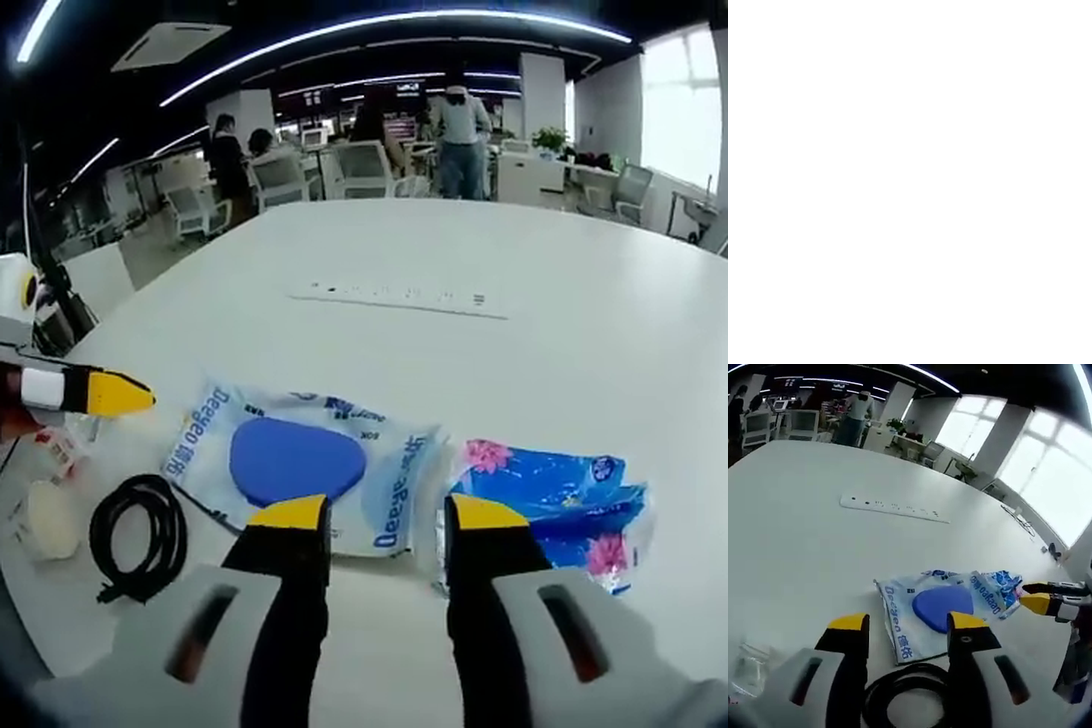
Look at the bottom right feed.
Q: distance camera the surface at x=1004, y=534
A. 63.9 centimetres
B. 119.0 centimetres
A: A.
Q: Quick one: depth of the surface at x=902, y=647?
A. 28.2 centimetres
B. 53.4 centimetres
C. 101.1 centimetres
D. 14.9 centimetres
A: D.
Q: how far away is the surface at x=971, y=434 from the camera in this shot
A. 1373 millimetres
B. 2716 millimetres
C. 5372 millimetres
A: B.
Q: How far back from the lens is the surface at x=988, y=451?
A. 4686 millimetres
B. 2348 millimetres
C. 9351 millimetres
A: B.
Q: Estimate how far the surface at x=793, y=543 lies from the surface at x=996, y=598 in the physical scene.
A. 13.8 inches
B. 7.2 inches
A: A.
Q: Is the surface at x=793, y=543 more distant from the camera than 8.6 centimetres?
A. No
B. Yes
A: B.
